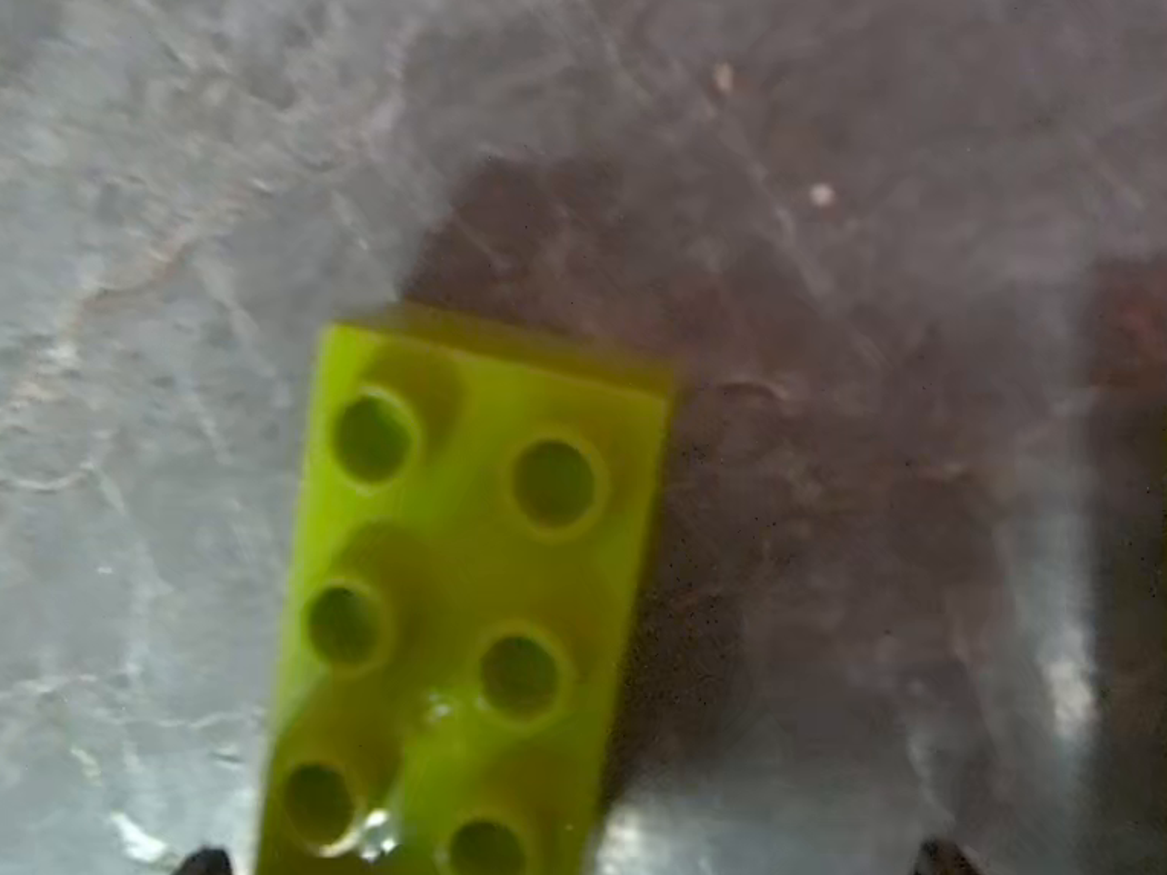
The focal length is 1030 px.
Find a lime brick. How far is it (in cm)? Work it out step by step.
Position in the image: (489, 442)
Edge pixels: (279, 660), (612, 724)
Apparent span = √((612 - 279)² + (724 - 660)²) = 339 px
True span ≈ 3.0 cm
Distance = focal length × true span / apparent span = 1030 × 3.0 / 339 = 9.1 cm
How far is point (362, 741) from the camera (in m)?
0.091
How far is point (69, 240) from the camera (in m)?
0.117
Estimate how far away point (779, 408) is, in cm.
10.3
